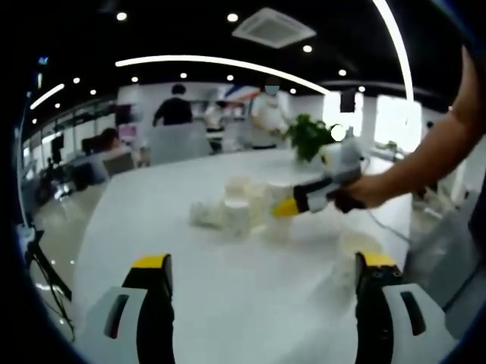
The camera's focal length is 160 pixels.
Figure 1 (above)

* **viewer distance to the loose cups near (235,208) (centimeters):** 30.8
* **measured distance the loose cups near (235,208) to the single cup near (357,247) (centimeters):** 22.4
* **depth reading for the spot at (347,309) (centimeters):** 17.0
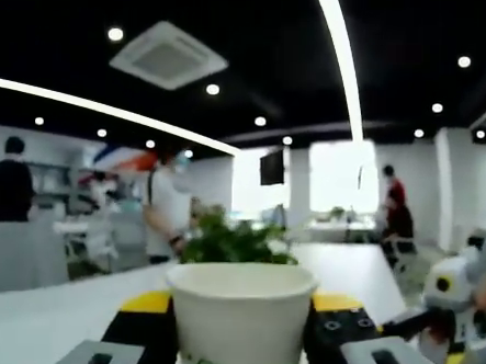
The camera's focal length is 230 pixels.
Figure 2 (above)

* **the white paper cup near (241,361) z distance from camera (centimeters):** 7.3
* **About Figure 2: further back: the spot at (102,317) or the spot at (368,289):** spot at (368,289)
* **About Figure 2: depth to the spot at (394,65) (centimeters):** 232.4
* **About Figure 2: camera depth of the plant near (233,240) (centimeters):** 69.3
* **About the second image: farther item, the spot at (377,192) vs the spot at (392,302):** spot at (377,192)
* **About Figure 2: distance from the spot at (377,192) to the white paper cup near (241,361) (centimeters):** 539.3
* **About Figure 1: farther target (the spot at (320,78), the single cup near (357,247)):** spot at (320,78)
